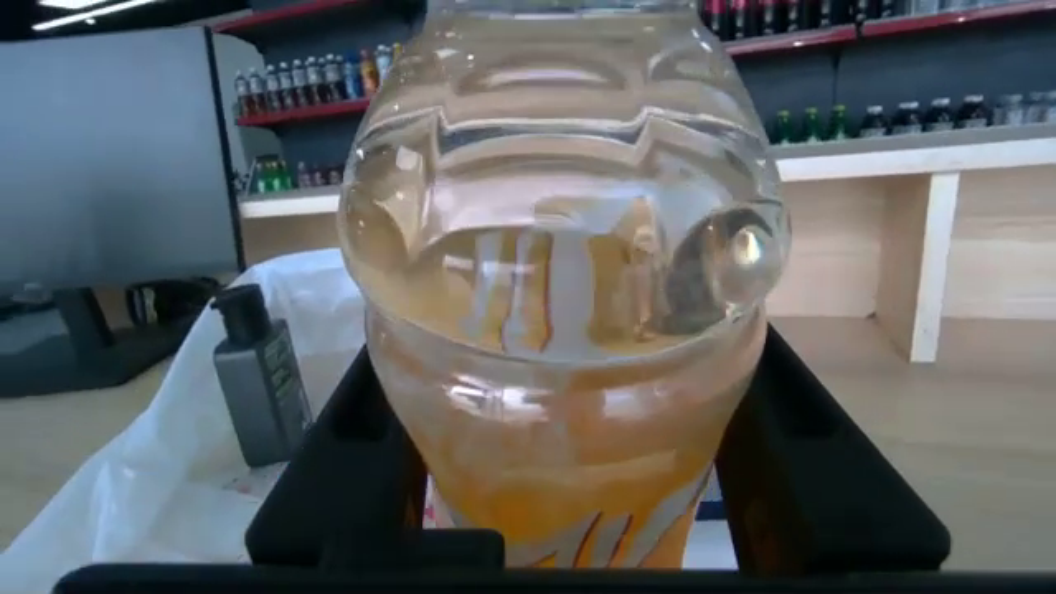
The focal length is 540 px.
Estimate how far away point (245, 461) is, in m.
0.417
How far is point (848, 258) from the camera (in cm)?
52.9
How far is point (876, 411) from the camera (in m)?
0.377
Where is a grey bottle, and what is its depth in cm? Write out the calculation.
Location: (261, 383)
Endpoints: (220, 384), (296, 364)
Apparent size = sqrt((296 - 220)^2 + (384 - 364)^2) = 79 px
Real size: about 5.7 cm
Depth = focal length * real size / apparent size = 540 * 5.7 / 79 = 39.0 cm
